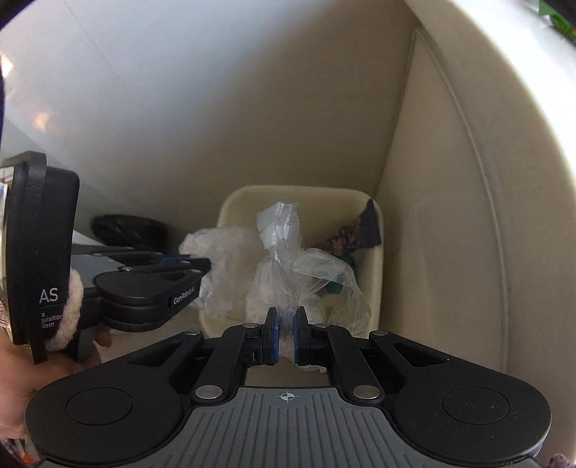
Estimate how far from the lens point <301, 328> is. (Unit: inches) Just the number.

3.9

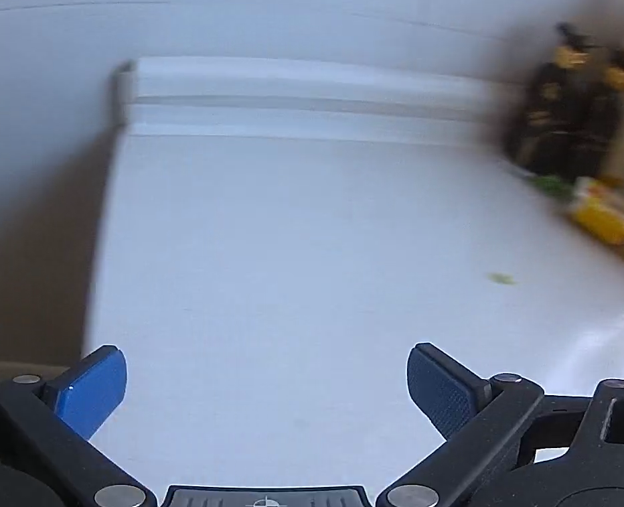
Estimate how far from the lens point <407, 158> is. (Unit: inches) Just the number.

16.7

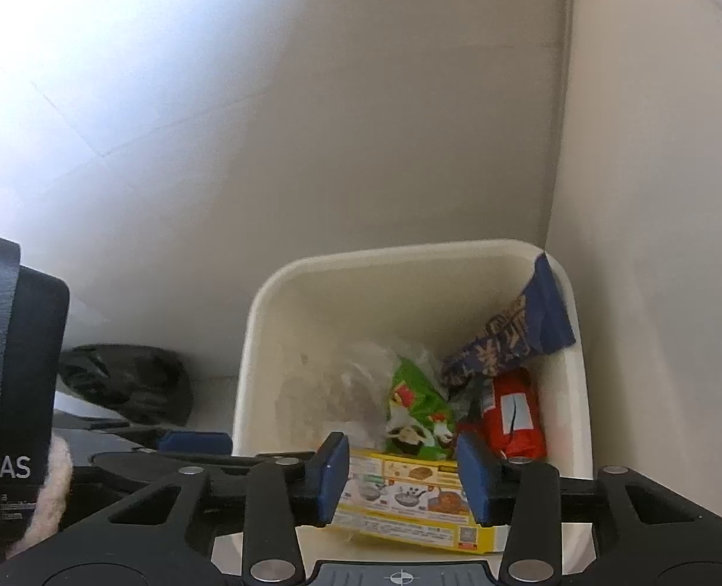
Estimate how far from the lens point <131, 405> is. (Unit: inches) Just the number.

26.5

